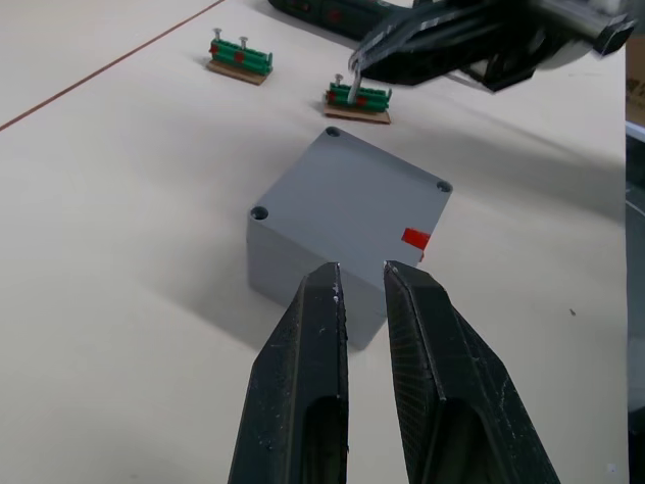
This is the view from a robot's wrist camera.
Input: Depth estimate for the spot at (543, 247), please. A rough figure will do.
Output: About 10 in from the camera.
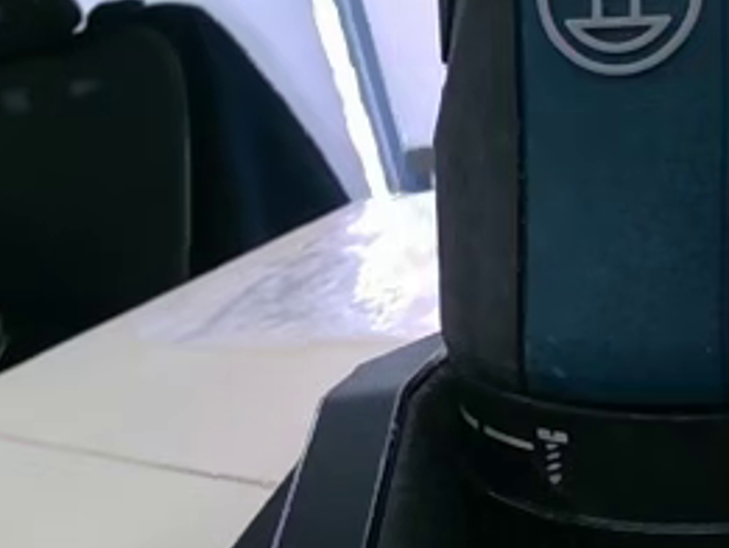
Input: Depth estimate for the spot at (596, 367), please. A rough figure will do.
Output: About 3 in from the camera.
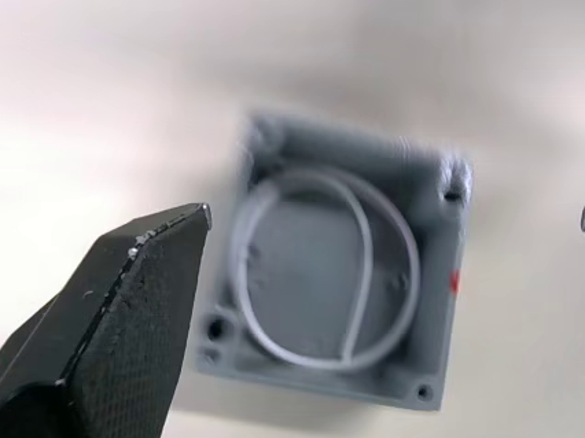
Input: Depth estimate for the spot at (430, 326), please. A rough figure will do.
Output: About 6 in from the camera.
